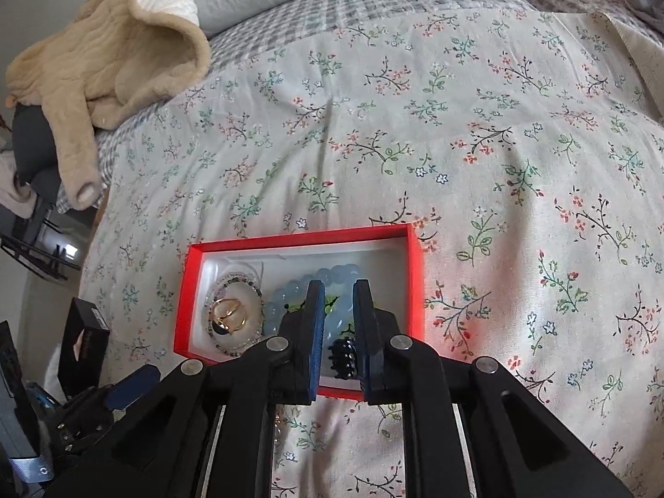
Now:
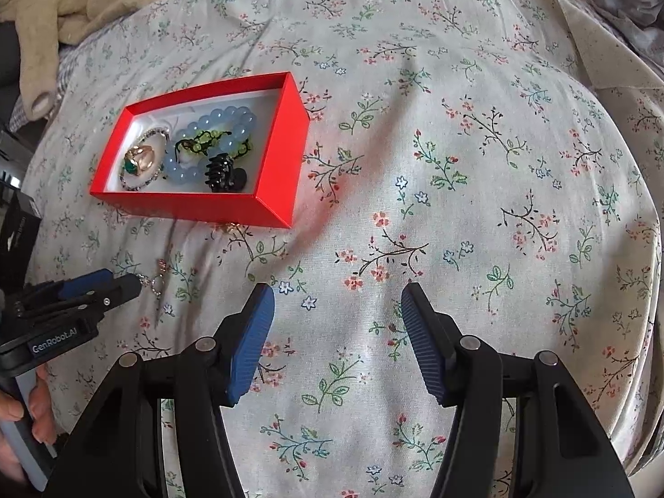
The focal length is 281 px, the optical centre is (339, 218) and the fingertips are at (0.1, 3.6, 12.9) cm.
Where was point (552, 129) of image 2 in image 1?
[649, 201]
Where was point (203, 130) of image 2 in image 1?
[308, 291]
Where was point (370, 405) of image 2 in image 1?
out of view
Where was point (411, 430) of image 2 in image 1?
out of view
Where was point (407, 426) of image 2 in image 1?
out of view
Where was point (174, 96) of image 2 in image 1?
[254, 241]
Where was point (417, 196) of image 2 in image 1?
[545, 327]
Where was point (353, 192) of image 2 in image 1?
[487, 342]
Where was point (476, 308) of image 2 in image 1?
[592, 416]
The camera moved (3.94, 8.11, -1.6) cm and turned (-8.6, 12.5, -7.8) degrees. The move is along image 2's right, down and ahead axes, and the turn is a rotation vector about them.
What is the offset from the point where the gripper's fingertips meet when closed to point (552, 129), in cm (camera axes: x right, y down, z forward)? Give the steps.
Match in image 1: (649, 201)
Lens distortion: too large to triangulate
Depth by eye ≈ 19.5 cm
Right of the camera ≈ 19.7 cm
Down from the camera ≈ -8.3 cm
From the fingertips = (right, down, depth) - fingertips = (19.7, -8.3, 19.5) - (0.1, 3.6, 12.9) = (19.6, -11.9, 6.6) cm
If I closed now, would that point be between the fingertips? no
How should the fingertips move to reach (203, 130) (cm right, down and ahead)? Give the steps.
Match in image 1: (308, 291)
Lens distortion: too large to triangulate
Depth by eye ≈ 18.6 cm
Right of the camera ≈ -10.3 cm
Down from the camera ≈ -6.7 cm
From the fingertips = (right, down, depth) - fingertips = (-10.3, -6.7, 18.6) - (0.1, 3.6, 12.9) = (-10.4, -10.3, 5.7) cm
If I closed now, would that point be between the fingertips? no
